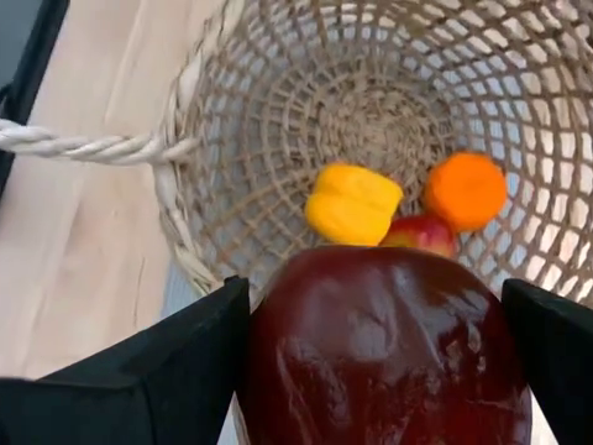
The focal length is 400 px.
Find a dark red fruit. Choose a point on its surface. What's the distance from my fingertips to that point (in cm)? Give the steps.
Where the fingertips would meet: pixel (383, 294), depth ≈ 10.9 cm
Dark red fruit: pixel (384, 352), depth ≈ 8.3 cm
Forward = object depth - fingertip depth = 8.3 - 10.9 = -2.6 cm
Right of the fingertips ≈ -0.2 cm
Down from the fingertips ≈ 0.8 cm
Total distance = √(forward² + right² + down²) = √((-2.6)² + (-0.2)² + 0.8²) = 2.7 cm
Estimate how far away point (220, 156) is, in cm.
36.0
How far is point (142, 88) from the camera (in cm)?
37.3
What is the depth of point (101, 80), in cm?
36.5
